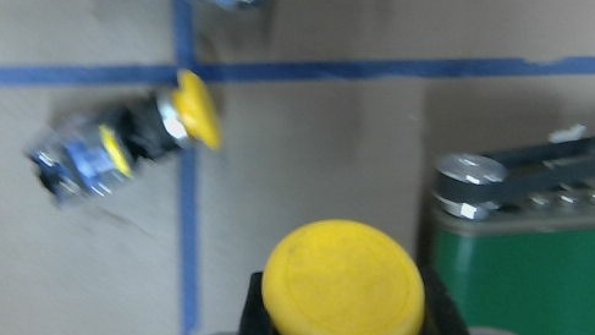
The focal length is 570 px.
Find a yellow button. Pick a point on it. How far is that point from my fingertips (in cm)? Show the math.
Where the fingertips would meet: pixel (341, 304), depth ≈ 16.0 cm
Yellow button: pixel (341, 287), depth ≈ 12.9 cm
Forward = object depth - fingertip depth = 12.9 - 16.0 = -3.1 cm
Right of the fingertips ≈ -0.2 cm
Down from the fingertips ≈ -1.5 cm
Straight-line distance = sqrt(forward^2 + right^2 + down^2) = sqrt((-3.1)^2 + (-0.2)^2 + (-1.5)^2) = 3.4 cm
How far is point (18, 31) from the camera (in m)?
0.257
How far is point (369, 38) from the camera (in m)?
0.283
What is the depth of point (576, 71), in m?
0.305
